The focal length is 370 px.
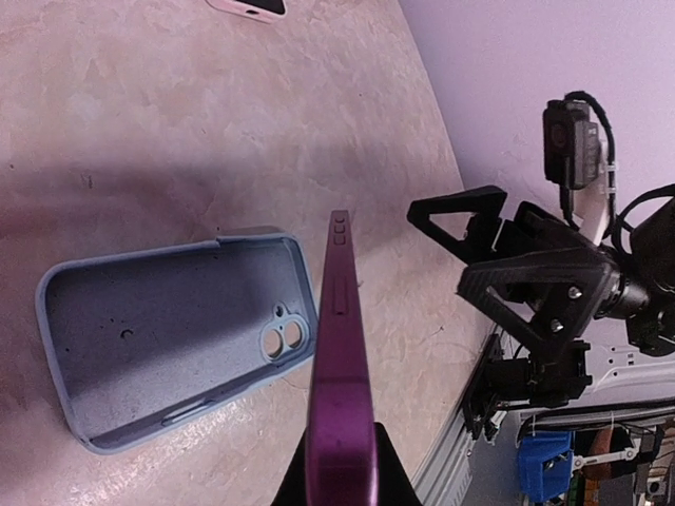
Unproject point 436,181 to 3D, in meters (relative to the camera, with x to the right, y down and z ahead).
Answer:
(0.127, -0.094, 0.471)

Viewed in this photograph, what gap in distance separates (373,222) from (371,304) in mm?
72

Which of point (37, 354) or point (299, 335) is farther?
point (299, 335)

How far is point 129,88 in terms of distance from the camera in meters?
0.153

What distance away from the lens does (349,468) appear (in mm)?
53

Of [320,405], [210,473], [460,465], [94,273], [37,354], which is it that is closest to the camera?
[320,405]

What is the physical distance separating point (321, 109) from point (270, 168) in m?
0.091

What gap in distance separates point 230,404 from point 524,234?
215mm

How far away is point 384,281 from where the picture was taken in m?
0.314

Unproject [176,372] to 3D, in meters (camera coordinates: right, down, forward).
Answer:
(-0.074, 0.054, 0.153)

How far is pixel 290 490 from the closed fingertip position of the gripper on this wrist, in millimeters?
34

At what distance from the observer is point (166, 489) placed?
132 mm

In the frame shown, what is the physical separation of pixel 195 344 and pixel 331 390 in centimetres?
12.1

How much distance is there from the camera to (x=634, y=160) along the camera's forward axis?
469 millimetres

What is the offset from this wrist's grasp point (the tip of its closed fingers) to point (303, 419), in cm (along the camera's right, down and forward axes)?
(-2.3, 4.9, 11.5)

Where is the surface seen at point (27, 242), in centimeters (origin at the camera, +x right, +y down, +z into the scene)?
(-11.9, -0.4, 10.8)

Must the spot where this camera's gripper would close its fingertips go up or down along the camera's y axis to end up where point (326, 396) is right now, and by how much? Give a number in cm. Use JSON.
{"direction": "up", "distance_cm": 2.5}

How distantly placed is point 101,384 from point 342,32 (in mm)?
375

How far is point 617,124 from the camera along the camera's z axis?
46.9 centimetres

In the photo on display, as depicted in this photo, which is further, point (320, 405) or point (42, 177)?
point (42, 177)

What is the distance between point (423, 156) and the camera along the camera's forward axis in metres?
0.452

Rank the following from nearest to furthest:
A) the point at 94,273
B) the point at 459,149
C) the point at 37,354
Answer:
1. the point at 37,354
2. the point at 94,273
3. the point at 459,149

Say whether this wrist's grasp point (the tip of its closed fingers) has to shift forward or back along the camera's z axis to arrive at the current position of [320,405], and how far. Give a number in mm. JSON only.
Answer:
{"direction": "back", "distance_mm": 33}

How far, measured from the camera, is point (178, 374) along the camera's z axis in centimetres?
15.4

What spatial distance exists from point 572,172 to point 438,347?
0.248 m

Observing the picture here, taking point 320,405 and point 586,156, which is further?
point 586,156

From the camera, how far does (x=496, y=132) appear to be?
0.594m
